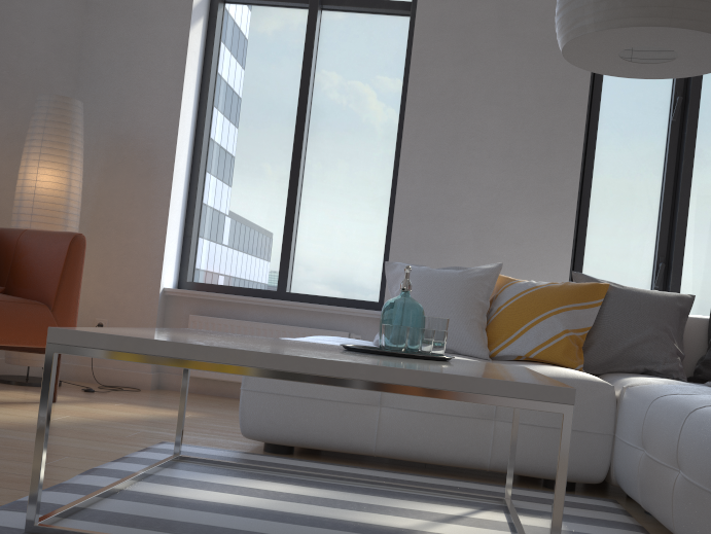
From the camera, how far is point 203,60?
18.6ft

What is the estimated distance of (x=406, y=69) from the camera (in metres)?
5.57

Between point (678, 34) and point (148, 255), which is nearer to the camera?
point (678, 34)

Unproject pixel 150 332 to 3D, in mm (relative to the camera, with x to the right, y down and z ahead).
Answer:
(-498, 160, 2205)

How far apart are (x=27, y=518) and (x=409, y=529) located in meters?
0.95

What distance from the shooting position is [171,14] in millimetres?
5375

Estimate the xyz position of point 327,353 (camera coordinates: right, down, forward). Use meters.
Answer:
(-0.07, 0.21, 2.16)

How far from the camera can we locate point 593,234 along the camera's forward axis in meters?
5.53

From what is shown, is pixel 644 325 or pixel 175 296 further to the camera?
pixel 175 296

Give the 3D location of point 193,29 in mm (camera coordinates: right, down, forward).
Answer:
(-956, -1403, 5432)

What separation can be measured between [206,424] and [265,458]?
0.89 m

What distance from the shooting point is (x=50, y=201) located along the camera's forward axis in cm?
478

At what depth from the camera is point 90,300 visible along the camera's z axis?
5301mm

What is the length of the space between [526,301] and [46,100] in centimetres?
275

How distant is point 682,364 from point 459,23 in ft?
7.63

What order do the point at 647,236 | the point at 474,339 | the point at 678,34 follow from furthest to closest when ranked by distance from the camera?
the point at 647,236 > the point at 474,339 > the point at 678,34

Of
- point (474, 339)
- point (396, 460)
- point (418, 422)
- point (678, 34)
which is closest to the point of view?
point (678, 34)

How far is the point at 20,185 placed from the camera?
4.81 metres

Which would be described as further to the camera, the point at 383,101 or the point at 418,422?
the point at 383,101

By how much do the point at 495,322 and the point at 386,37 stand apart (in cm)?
247

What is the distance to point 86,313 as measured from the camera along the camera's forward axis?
530 cm

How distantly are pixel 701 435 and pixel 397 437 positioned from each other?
128cm

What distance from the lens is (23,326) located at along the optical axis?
3966 mm
